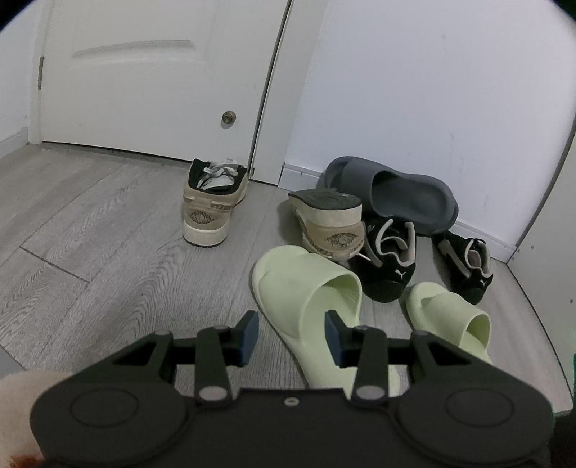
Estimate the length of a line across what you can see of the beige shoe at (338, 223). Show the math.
Actual size ≈ 8.2 cm
Endpoints: (302, 227), (361, 221)
Apparent size = sqrt((361 - 302)^2 + (227 - 221)^2) = 59 px
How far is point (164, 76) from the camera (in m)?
0.457
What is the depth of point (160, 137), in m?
0.547
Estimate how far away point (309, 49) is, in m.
0.415
